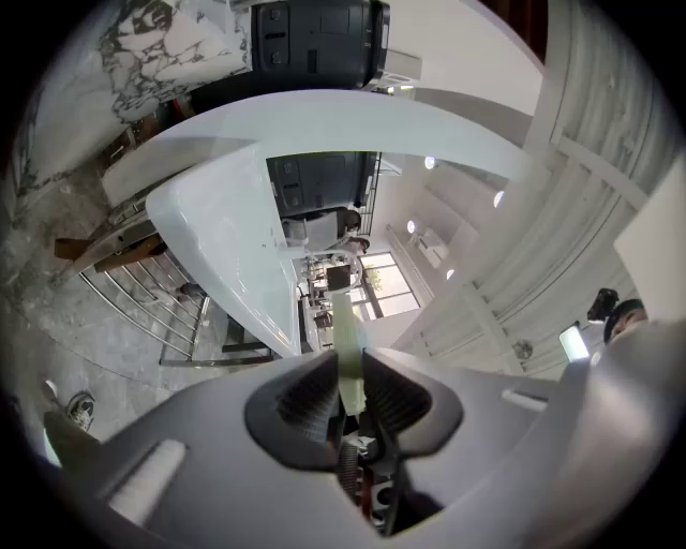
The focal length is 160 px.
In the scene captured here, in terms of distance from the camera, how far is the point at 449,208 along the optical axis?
4.84 m

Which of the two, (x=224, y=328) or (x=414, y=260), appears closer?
(x=224, y=328)

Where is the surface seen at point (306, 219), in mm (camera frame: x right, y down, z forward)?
(-333, -487, 1360)

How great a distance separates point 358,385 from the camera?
4.26 inches

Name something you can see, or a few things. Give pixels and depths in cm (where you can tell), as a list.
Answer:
- soap dish (348,359): 10.7 cm
- sink (215,231)

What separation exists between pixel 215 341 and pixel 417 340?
3787 millimetres

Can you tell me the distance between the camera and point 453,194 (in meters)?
4.57

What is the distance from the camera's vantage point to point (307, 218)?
1373 millimetres

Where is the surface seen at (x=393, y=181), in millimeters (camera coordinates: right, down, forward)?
(1839, -3435, 5370)

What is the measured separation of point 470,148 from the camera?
0.53 metres

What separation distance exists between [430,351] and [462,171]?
17.624 feet

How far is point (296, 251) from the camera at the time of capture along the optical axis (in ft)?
2.21

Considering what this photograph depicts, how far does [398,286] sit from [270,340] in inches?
253.28

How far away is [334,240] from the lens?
5.890 feet

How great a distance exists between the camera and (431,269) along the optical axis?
586.6 centimetres

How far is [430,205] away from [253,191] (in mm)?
6799

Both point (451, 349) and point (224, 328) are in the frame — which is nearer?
point (224, 328)
